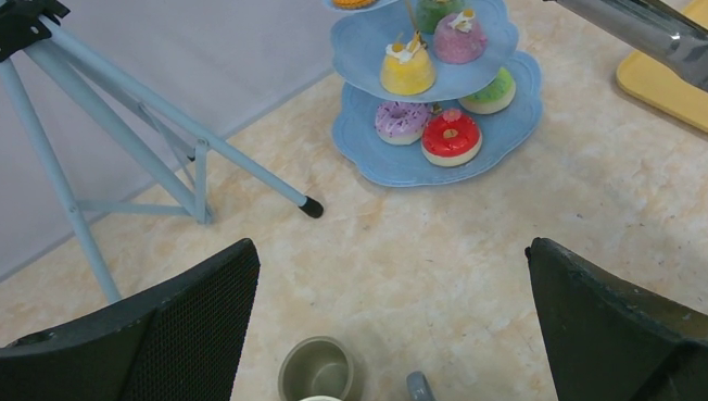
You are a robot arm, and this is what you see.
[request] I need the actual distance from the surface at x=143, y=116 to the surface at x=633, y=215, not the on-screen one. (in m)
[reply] Around 0.549m.
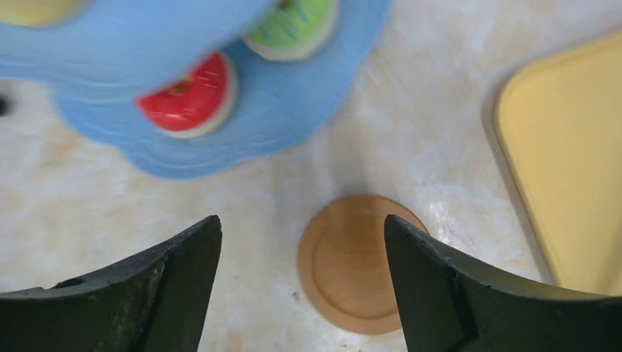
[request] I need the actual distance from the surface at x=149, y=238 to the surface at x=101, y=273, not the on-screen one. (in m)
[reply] Around 0.169m.
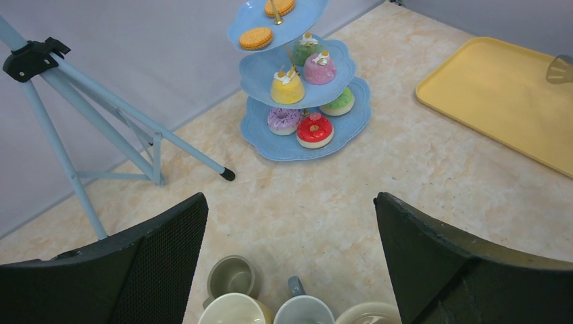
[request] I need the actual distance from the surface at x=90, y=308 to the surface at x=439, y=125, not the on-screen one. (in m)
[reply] Around 0.552m.
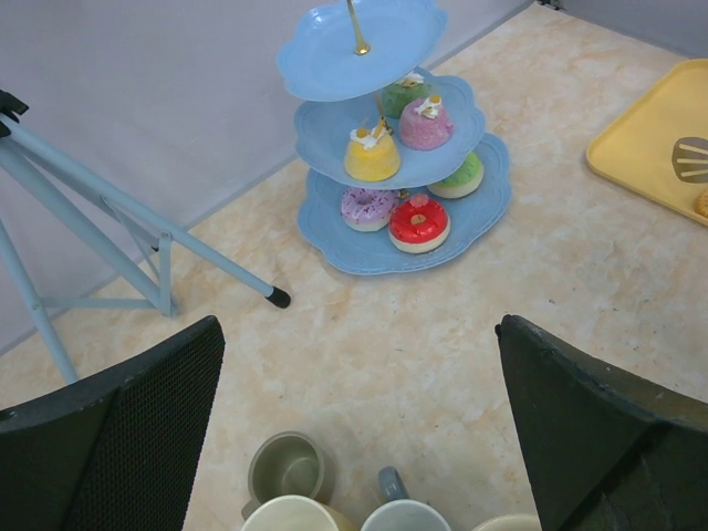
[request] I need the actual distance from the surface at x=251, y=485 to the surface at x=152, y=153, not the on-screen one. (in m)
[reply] Around 0.440m.
